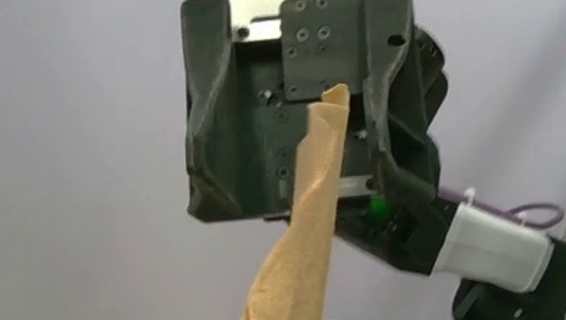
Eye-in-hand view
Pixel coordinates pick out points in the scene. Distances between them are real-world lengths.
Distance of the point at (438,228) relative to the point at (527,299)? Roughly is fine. It comes to 21 centimetres.
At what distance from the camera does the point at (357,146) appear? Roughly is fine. 28 centimetres.
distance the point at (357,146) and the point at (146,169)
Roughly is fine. Somewhere around 54 centimetres.
